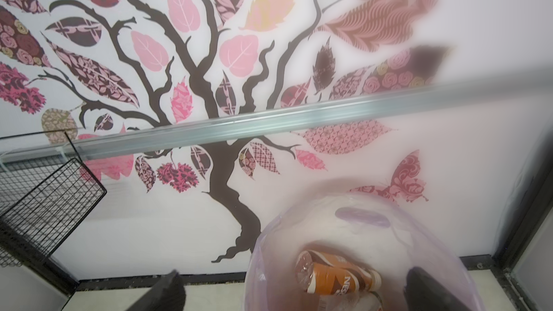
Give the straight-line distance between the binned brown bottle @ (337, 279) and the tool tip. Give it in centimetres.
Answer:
29.8 cm
